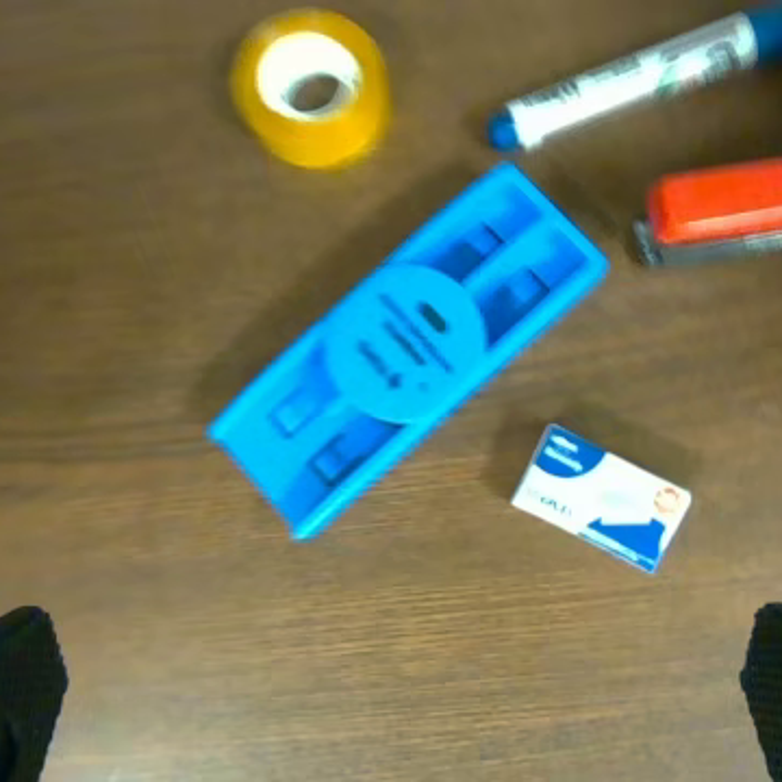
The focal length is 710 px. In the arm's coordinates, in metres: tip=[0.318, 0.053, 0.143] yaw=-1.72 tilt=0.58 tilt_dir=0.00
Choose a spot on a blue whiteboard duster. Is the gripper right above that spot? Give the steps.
Blue whiteboard duster: at (500, 263)
Where the gripper would land: (449, 540)
Error right in the image ≈ 0.017 m
Error up in the image ≈ 0.095 m
Image right, in the arm's axes = (cos(yaw), sin(yaw)) = (cos(-1.72), sin(-1.72)) = (-0.149, -0.989)
Image up, in the arm's axes = (-sin(yaw), cos(yaw)) = (0.989, -0.149)
Move = error right · image right + error up · image up = 0.017 · (-0.149, -0.989) + 0.095 · (0.989, -0.149) = (0.091, -0.031) m
New position = tip + move = (0.318, 0.053) + (0.091, -0.031) = (0.409, 0.022) m
Length of the move = √(0.091² + (-0.031)²) = 0.096 m
Lined up (within 0.02 m)? 0.096 ≥ 0.02, so no
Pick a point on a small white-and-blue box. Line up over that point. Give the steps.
Small white-and-blue box: at (587, 489)
Where the gripper would land: (449, 540)
Error right in the image ≈ 0.046 m
Error up in the image ≈ 0.019 m
Image right, in the arm's axes = (cos(yaw), sin(yaw)) = (cos(-1.72), sin(-1.72)) = (-0.149, -0.989)
Image up, in the arm's axes = (-sin(yaw), cos(yaw)) = (0.989, -0.149)
Move = error right · image right + error up · image up = 0.046 · (-0.149, -0.989) + 0.019 · (0.989, -0.149) = (0.012, -0.048) m
New position = tip + move = (0.318, 0.053) + (0.012, -0.048) = (0.330, 0.005) m
Length of the move = √(0.012² + (-0.048)²) = 0.049 m
Lined up before the move (within 0.02 m)? 0.049 ≥ 0.02, so no
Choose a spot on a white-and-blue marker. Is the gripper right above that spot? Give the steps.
White-and-blue marker: at (761, 33)
Where the gripper would land: (449, 540)
Error right in the image ≈ 0.112 m
Error up in the image ≈ 0.184 m
Image right, in the arm's axes = (cos(yaw), sin(yaw)) = (cos(-1.72), sin(-1.72)) = (-0.149, -0.989)
Image up, in the arm's axes = (-sin(yaw), cos(yaw)) = (0.989, -0.149)
Move = error right · image right + error up · image up = 0.112 · (-0.149, -0.989) + 0.184 · (0.989, -0.149) = (0.165, -0.138) m
New position = tip + move = (0.318, 0.053) + (0.165, -0.138) = (0.483, -0.085) m
Length of the move = √(0.165² + (-0.138)²) = 0.215 m
Lined up (within 0.02 m)? 0.215 ≥ 0.02, so no
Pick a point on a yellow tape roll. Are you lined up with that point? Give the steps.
Yellow tape roll: at (307, 46)
Where the gripper would land: (449, 540)
Error right in the image ≈ -0.055 m
Error up in the image ≈ 0.182 m
Image right, in the arm's axes = (cos(yaw), sin(yaw)) = (cos(-1.72), sin(-1.72)) = (-0.149, -0.989)
Image up, in the arm's axes = (-sin(yaw), cos(yaw)) = (0.989, -0.149)
Move = error right · image right + error up · image up = -0.055 · (-0.149, -0.989) + 0.182 · (0.989, -0.149) = (0.188, 0.027) m
New position = tip + move = (0.318, 0.053) + (0.188, 0.027) = (0.506, 0.080) m
Length of the move = √(0.188² + 0.027²) = 0.190 m
Lined up (within 0.02 m)? 0.190 ≥ 0.02, so no
